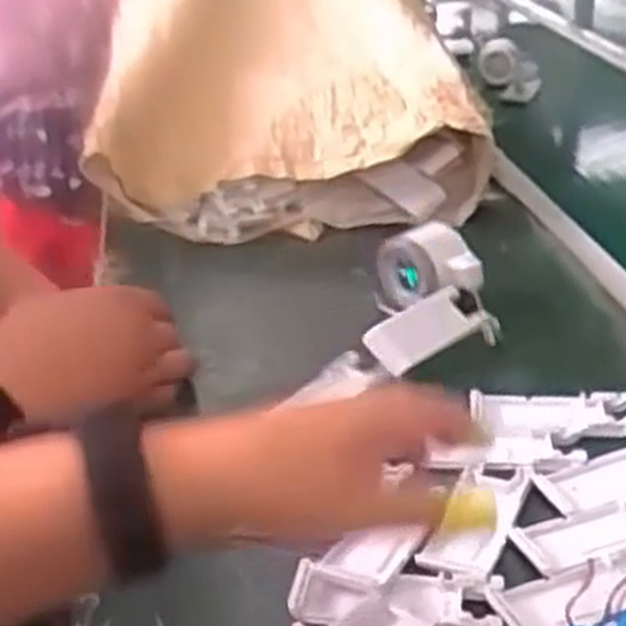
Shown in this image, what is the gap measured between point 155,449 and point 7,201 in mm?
1546

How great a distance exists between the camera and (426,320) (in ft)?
2.347

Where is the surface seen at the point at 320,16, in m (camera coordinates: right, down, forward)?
(0.009, -0.323, 1.145)

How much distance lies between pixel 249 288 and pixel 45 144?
100.4 centimetres

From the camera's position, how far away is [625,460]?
0.608m

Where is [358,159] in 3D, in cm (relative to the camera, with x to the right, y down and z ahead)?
(4.3, -14.1, 95.4)

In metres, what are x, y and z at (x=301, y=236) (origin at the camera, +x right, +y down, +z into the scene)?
(-0.010, -0.071, 0.972)

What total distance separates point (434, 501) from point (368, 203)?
591mm

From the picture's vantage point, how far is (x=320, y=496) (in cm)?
39.8

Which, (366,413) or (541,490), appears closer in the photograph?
(366,413)

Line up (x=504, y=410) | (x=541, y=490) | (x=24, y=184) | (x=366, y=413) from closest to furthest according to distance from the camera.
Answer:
(x=366, y=413), (x=541, y=490), (x=504, y=410), (x=24, y=184)

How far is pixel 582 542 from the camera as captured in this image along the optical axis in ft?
1.835

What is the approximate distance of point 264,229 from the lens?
3.167 feet

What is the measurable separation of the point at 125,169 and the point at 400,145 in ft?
0.811

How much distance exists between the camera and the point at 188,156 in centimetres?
95.6

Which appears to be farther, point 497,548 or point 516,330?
point 516,330

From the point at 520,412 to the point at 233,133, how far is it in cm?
43.7

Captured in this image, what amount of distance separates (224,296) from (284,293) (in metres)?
0.055

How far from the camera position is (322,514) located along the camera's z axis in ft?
1.319

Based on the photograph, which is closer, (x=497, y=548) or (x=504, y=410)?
(x=497, y=548)

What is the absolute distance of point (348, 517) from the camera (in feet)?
1.331

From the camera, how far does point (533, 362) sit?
2.512ft

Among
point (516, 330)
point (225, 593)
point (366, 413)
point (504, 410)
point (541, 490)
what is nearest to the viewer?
point (366, 413)
